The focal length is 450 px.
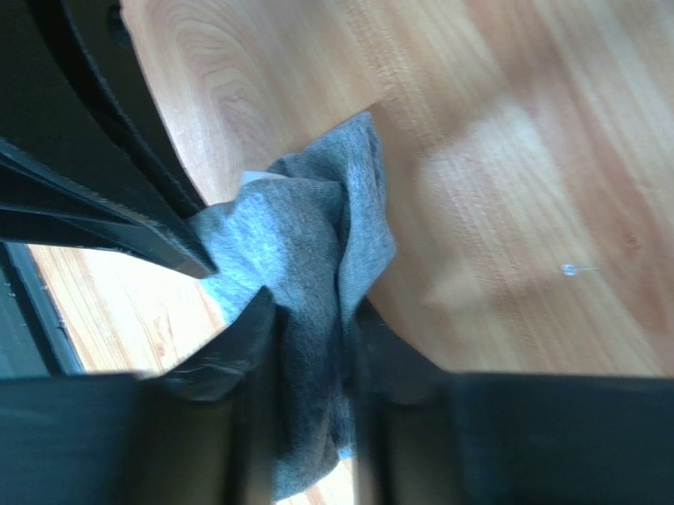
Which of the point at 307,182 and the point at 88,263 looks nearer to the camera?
the point at 307,182

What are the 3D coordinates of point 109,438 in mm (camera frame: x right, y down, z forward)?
(-18, 15, 35)

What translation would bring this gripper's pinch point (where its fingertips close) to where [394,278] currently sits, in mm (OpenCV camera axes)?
(24, -8, -1)

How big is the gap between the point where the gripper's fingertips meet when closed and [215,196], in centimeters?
6.5

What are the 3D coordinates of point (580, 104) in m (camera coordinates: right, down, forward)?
(0.061, -0.037, 0.114)

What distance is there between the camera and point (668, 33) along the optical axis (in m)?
0.103

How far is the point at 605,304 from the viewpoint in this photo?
0.121m

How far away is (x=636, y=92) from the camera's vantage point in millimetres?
108

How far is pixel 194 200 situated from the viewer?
0.418 feet

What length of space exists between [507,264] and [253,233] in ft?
0.237

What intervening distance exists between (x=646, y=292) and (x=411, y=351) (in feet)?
0.220

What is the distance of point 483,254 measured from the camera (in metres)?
0.133

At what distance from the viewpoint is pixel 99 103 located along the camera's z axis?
0.091 m

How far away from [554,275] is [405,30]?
81mm

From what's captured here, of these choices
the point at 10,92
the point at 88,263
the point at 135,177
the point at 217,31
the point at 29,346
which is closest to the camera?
the point at 10,92

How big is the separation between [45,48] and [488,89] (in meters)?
0.103

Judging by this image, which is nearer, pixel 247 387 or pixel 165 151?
pixel 247 387

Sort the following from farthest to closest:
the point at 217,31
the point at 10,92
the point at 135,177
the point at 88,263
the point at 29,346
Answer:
1. the point at 29,346
2. the point at 88,263
3. the point at 217,31
4. the point at 135,177
5. the point at 10,92

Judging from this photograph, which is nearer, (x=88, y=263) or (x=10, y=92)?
(x=10, y=92)

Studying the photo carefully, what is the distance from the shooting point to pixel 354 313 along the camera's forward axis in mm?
122

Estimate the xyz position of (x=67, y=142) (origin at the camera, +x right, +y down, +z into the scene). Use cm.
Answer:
(-5.1, -2.1, 8.2)

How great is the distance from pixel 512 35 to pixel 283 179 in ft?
0.231

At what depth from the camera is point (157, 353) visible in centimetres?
21.8

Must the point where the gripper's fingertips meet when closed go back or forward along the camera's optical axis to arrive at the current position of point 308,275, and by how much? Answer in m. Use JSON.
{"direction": "back", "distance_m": 0.027}

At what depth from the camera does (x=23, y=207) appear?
4.12 inches

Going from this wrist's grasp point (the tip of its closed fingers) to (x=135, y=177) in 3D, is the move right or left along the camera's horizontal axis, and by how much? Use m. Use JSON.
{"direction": "left", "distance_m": 0.041}

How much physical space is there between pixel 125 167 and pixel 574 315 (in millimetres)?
121
